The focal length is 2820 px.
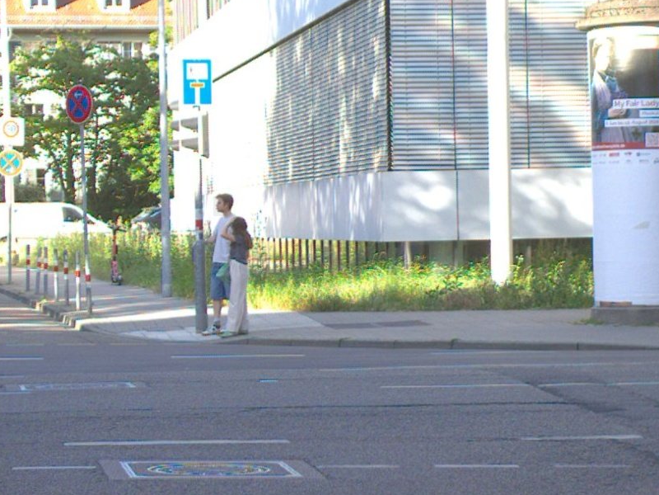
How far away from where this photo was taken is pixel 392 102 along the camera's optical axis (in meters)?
49.4

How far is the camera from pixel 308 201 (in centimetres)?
6127

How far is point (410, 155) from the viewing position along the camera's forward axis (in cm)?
4752

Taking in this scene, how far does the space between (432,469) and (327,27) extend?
137 ft

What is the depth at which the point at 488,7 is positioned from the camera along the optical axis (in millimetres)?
47208

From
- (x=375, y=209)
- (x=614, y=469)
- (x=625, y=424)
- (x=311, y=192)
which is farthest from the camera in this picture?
(x=311, y=192)

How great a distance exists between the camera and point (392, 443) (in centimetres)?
1864

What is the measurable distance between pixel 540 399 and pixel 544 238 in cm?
2480

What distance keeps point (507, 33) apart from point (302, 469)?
3096cm

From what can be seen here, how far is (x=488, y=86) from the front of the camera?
4724 centimetres

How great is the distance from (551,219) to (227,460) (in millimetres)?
30279

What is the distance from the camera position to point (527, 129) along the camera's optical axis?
43254 mm

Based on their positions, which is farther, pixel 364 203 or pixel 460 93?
pixel 364 203

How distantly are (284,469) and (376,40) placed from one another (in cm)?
3447

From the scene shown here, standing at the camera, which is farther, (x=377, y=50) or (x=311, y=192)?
(x=311, y=192)

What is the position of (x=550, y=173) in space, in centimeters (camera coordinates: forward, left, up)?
(4725, -370, 122)

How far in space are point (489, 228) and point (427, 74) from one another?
2.75m

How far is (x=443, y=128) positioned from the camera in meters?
47.1

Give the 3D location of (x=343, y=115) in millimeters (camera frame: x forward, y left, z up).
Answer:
(56470, -294, 2618)

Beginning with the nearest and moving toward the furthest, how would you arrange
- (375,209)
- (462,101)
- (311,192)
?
1. (462,101)
2. (375,209)
3. (311,192)

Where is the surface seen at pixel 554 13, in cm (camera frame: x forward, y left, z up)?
(4735, -377, 388)

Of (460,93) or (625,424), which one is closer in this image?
(625,424)

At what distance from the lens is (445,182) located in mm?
47009
